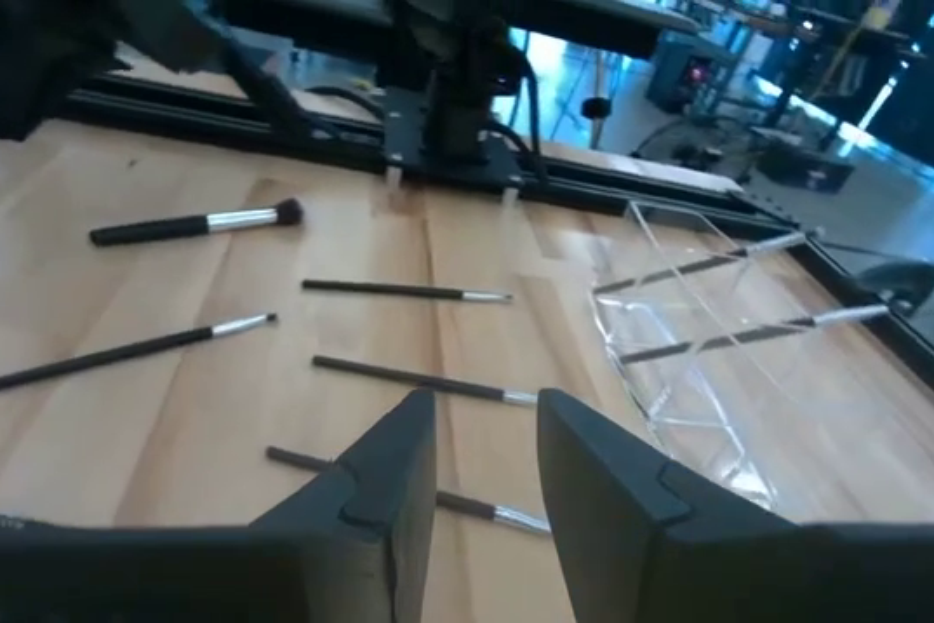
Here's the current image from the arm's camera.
Relative to the jaws, the side-to-side position of the makeup brush at (282, 214) is 0.120 meters to the left.
In the pointing direction, the distance still to close between the jaws and the makeup brush at (282, 214) is 0.296 meters.
Distance from the claw tips to the brush handle at (178, 227) is estimated at 0.309 meters.
